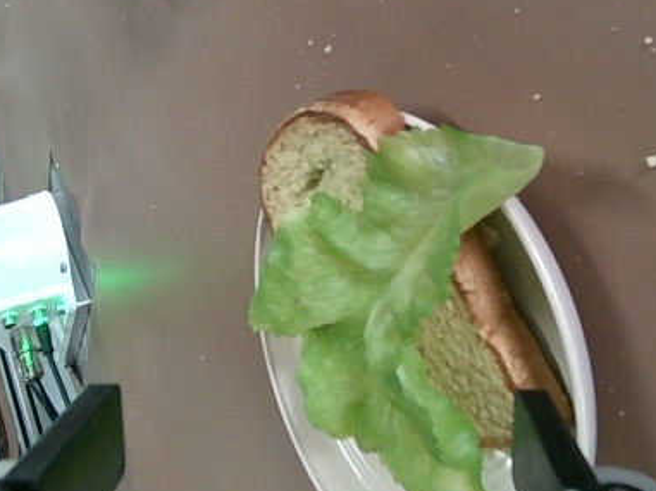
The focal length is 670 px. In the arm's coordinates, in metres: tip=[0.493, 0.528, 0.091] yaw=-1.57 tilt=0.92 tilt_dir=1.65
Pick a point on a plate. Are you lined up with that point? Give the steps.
Plate: pixel (556, 292)
Going straight down, the gripper lands at: (544, 314)
Error right in the picture: about 0.014 m
Error up in the picture: about 0.015 m
Picture right, in the arm's axes = (cos(yaw), sin(yaw)) = (cos(-1.57), sin(-1.57)) = (0.001, -1.000)
Picture up, in the arm's axes = (-sin(yaw), cos(yaw)) = (1.000, 0.001)
Move = error right * picture right + error up * picture up = 0.014 * (0.001, -1.000) + 0.015 * (1.000, 0.001) = (0.015, -0.014) m
Target = tip + move = (0.493, 0.528) + (0.015, -0.014) = (0.508, 0.514) m
Distance to move = sqrt(0.015^2 + (-0.014)^2) = 0.021 m
Lined up (within 0.02 m)? 0.021 >= 0.02, so no
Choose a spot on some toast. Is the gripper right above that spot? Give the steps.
Toast: pixel (482, 323)
Going straight down, the gripper lands at: (544, 314)
Error right in the picture: about -0.013 m
Error up in the picture: about -0.003 m
Picture right, in the arm's axes = (cos(yaw), sin(yaw)) = (cos(-1.57), sin(-1.57)) = (0.001, -1.000)
Picture up, in the arm's axes = (-sin(yaw), cos(yaw)) = (1.000, 0.001)
Move = error right * picture right + error up * picture up = -0.013 * (0.001, -1.000) + (-0.003) * (1.000, 0.001) = (-0.003, 0.013) m
Target = tip + move = (0.493, 0.528) + (-0.003, 0.013) = (0.490, 0.541) m
Distance to move = sqrt((-0.003)^2 + 0.013^2) = 0.013 m
Lined up (within 0.02 m)? 0.013 < 0.02, so yes
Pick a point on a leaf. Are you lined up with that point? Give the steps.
Leaf: pixel (384, 292)
Going straight down, the gripper lands at: (544, 314)
Error right in the picture: about -0.041 m
Error up in the picture: about 0.004 m
Picture right, in the arm's axes = (cos(yaw), sin(yaw)) = (cos(-1.57), sin(-1.57)) = (0.001, -1.000)
Picture up, in the arm's axes = (-sin(yaw), cos(yaw)) = (1.000, 0.001)
Move = error right * picture right + error up * picture up = -0.041 * (0.001, -1.000) + 0.004 * (1.000, 0.001) = (0.004, 0.041) m
Target = tip + move = (0.493, 0.528) + (0.004, 0.041) = (0.497, 0.569) m
Distance to move = sqrt(0.004^2 + 0.041^2) = 0.041 m
Lined up (within 0.02 m)? 0.041 >= 0.02, so no
